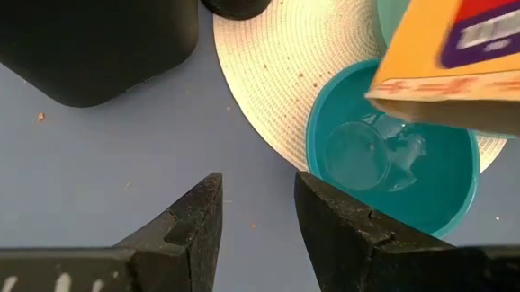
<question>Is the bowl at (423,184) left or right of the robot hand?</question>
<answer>right</answer>
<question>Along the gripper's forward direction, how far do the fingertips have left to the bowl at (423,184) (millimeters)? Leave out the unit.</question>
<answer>136</answer>
